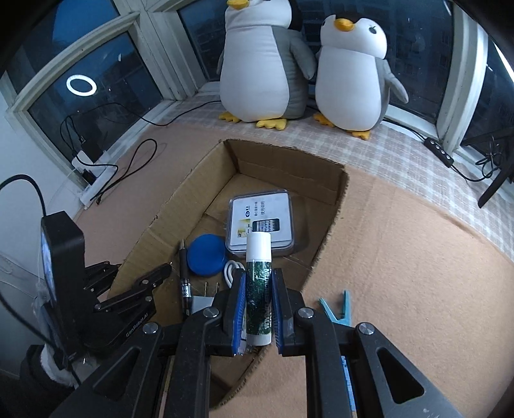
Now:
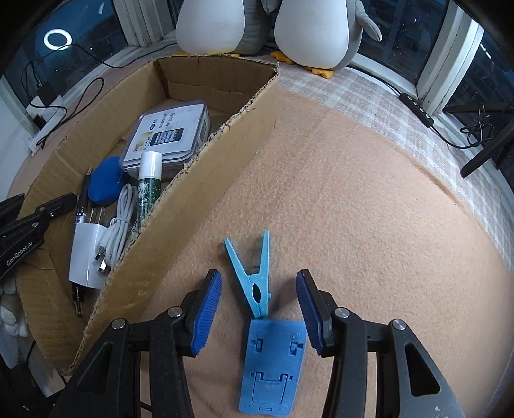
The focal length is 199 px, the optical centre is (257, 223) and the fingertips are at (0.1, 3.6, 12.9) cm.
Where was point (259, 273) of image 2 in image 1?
[345, 318]
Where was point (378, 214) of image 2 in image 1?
[414, 264]
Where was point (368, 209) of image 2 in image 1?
[408, 261]
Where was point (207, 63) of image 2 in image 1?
[280, 153]
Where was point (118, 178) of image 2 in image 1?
[222, 256]
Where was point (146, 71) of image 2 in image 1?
[218, 151]
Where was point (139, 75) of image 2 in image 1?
[213, 155]
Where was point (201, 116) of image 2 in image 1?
[289, 206]
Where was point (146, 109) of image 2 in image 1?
[222, 185]
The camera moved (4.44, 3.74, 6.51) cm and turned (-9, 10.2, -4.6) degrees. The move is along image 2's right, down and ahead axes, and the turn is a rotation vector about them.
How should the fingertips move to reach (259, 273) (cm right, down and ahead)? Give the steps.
In image 1: (345, 318)
Lens distortion: too large to triangulate
Depth: about 11.8 cm
Right of the camera = (x - centre x) * depth / focal length = (259 - 257) * 11.8 / 199 = 0.1 cm
Down from the camera = (y - centre y) * depth / focal length = (273 - 223) * 11.8 / 199 = 3.0 cm
Offset = (right, down, depth) - fingertips = (0.1, 3.0, 11.8) - (0.1, 3.6, 12.9) = (0.0, -0.6, -1.1) cm
Would closing now pinch that exact spot? yes
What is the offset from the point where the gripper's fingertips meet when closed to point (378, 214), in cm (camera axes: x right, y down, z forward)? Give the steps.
In image 1: (414, 264)
Lens distortion: too large to triangulate
Depth: about 14.2 cm
Right of the camera: about 9.9 cm
Down from the camera: about -0.7 cm
Offset = (right, down, depth) - fingertips = (9.9, -0.7, 14.2) - (0.1, 3.6, 12.9) = (9.8, -4.3, 1.3) cm
Would closing now pinch that exact spot? no
